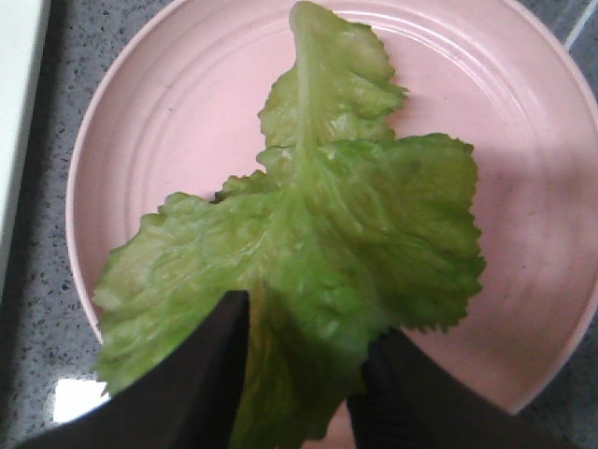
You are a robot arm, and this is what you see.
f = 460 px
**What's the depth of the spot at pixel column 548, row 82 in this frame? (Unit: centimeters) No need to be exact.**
18cm

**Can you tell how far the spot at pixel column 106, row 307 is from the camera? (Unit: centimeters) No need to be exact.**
14cm

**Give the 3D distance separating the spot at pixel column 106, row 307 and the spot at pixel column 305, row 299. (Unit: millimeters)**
73mm

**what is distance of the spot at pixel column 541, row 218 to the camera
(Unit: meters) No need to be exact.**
0.18m

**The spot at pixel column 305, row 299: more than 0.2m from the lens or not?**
No

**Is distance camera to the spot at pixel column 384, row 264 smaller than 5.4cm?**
No

